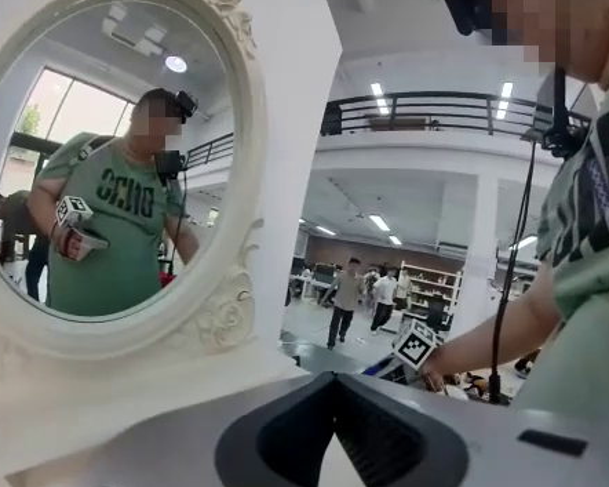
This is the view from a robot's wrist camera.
> What's the camera depth reading for pixel (481, 119) (metres)? A rough figure will do. Leave out the unit.
2.0
> Does the camera see pixel (433, 166) at a greater distance than pixel (336, 137)?
nope
> How long would a straight line from pixel (336, 137) to pixel (403, 360) be (metres)? A rough figure will do. Leave out the unit.
3.0
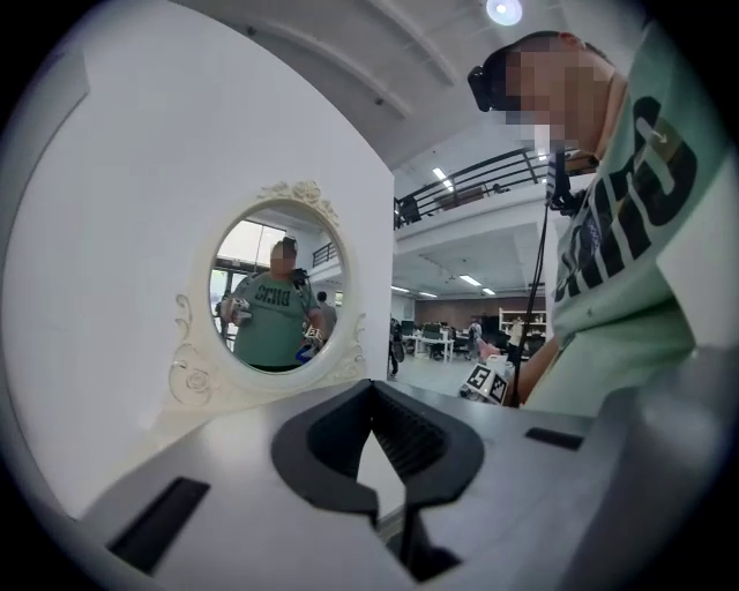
> What's the camera depth reading for pixel (346, 229) (metres)? A rough figure will do. Leave out the unit.
0.7
> Does the camera see pixel (471, 172) at a greater distance than pixel (290, 334)?
yep
> How long would a straight line from pixel (290, 334) to pixel (471, 172) be (metres)? A rough figure will do. Leave out the unit.
3.7
